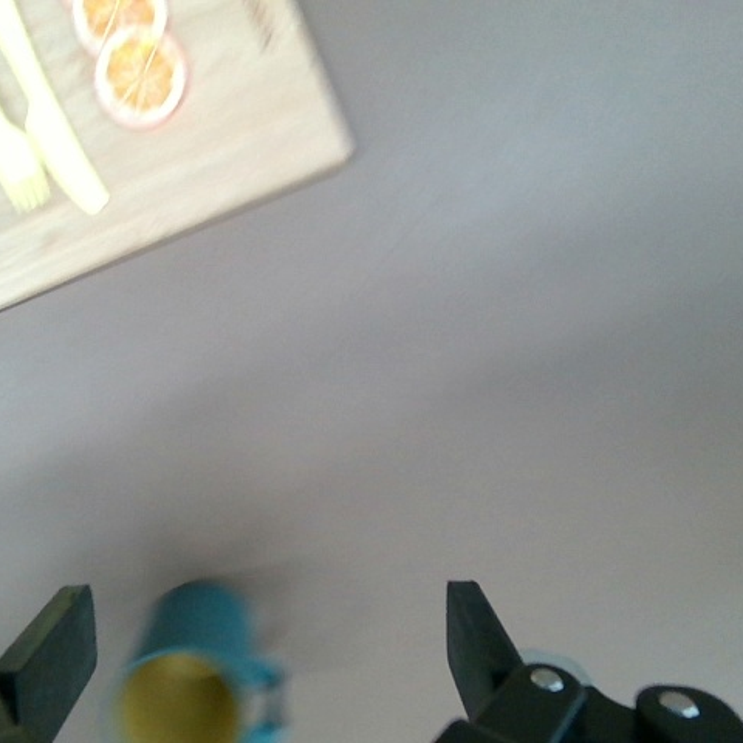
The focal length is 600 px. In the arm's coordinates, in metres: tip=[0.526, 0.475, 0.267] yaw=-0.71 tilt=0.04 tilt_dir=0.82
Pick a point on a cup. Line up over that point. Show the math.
Cup: pixel (191, 672)
Spot straight below the gripper: (291, 430)
Error right in the image ≈ -0.067 m
Error up in the image ≈ -0.150 m
Image right, in the arm's axes = (cos(yaw), sin(yaw)) = (cos(-0.71), sin(-0.71)) = (0.758, -0.652)
Image up, in the arm's axes = (-sin(yaw), cos(yaw)) = (0.652, 0.758)
Move = error right × image right + error up × image up = -0.067 × (0.758, -0.652) + (-0.150) × (0.652, 0.758) = (-0.149, -0.070) m
New position = tip + move = (0.526, 0.475) + (-0.149, -0.070) = (0.377, 0.405) m
Distance to move = √((-0.149)² + (-0.070)²) = 0.165 m
Already lined up (within 0.02 m)? 0.165 ≥ 0.02, so no
